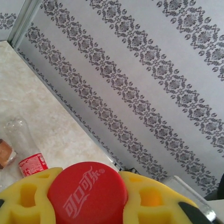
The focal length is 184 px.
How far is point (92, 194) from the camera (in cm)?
6.7
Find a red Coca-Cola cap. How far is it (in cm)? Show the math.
Position in the image: (87, 194)
Edges: (48, 192), (126, 192)
Size in pixels = 126 - 48 = 78 px
True size: about 3.0 cm
Distance = focal length * true size / size in pixels = 184 * 3.0 / 78 = 7.1 cm
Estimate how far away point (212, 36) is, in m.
0.476
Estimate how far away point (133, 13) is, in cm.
53.5
